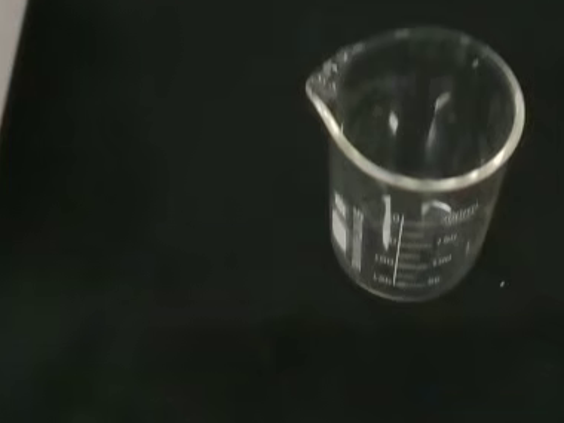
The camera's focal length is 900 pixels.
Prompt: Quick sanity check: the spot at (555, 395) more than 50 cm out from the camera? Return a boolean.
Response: false

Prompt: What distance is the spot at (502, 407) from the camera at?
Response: approx. 34.4 cm

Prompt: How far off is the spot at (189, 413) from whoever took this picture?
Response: approx. 34.9 cm

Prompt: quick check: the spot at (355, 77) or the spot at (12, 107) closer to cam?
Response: the spot at (355, 77)

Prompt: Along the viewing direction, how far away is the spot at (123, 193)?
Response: approx. 39.7 cm

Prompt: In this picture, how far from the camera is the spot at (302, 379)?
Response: approx. 35.3 cm

